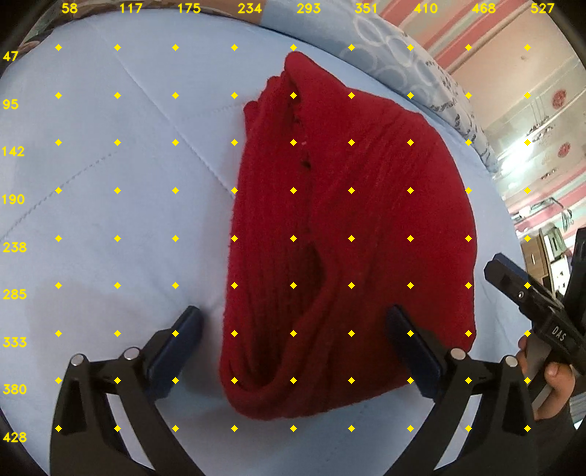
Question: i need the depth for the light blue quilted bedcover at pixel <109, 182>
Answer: 10.4 cm.

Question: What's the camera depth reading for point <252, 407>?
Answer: 7.8 cm.

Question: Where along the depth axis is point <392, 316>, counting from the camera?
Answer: 10.0 cm.

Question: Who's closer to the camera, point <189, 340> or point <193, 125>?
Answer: Point <189, 340>.

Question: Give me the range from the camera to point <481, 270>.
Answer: 30.3 cm.

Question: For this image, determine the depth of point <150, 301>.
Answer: 9.6 cm.

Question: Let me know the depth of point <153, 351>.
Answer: 6.5 cm.

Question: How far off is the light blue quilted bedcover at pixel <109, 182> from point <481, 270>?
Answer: 50.9 cm.

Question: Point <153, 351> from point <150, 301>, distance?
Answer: 3.9 cm.

